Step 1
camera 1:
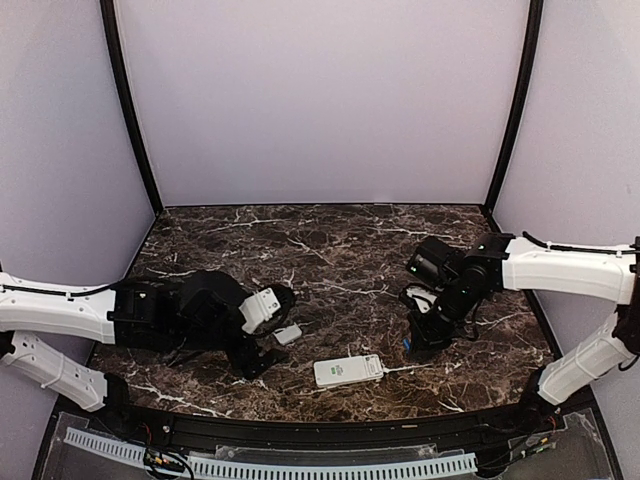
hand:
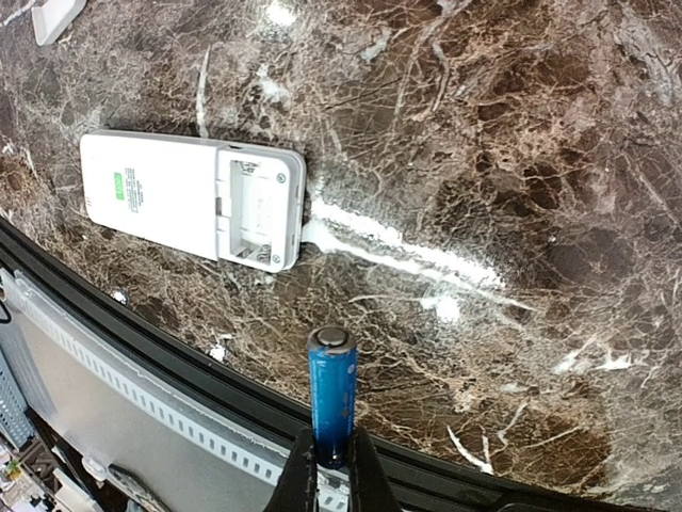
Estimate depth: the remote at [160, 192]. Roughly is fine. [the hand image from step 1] Roughly 0.16 metres.
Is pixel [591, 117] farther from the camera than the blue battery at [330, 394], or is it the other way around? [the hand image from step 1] Farther: pixel [591, 117]
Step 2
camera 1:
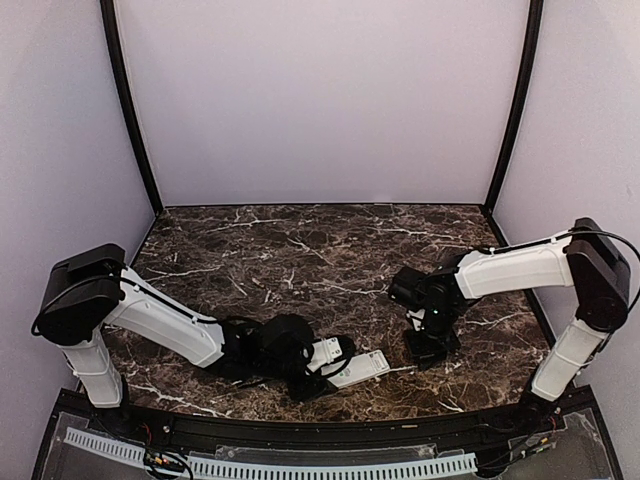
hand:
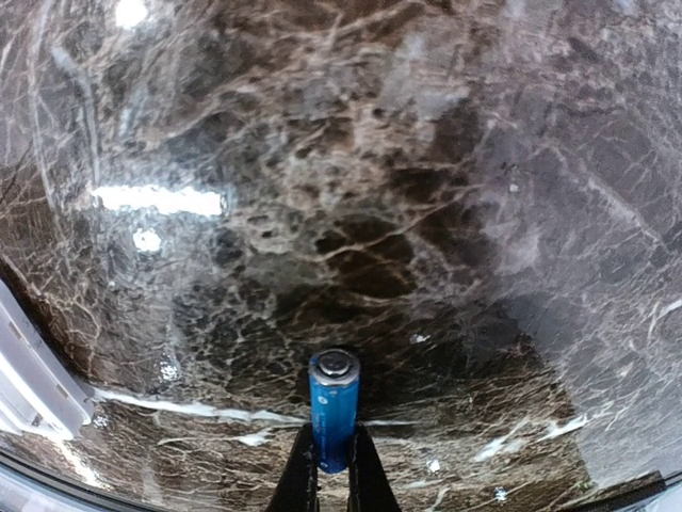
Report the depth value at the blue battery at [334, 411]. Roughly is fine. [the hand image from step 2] It's about 0.07 metres away.
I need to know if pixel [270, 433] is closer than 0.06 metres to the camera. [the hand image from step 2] no
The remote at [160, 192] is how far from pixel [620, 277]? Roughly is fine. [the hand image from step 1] That's roughly 0.21 metres.
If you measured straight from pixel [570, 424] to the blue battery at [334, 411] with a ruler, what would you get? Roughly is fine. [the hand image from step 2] 0.09 metres or so.
